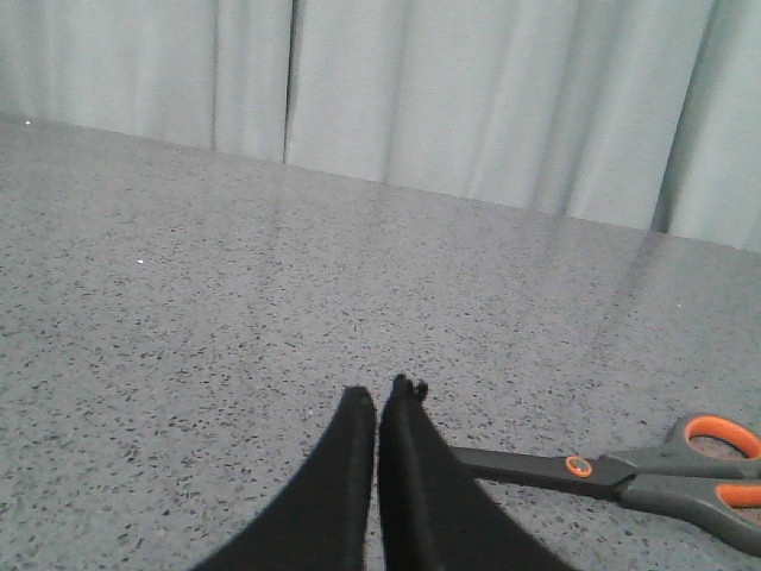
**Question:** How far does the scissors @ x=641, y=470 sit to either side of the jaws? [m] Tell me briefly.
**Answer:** Laterally, the scissors @ x=641, y=470 lies away from the gripper tips by 0.111m right.

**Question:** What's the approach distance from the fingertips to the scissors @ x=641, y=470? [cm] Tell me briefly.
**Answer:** The gripper's remaining advance to be level with the scissors @ x=641, y=470 is 10.3cm.

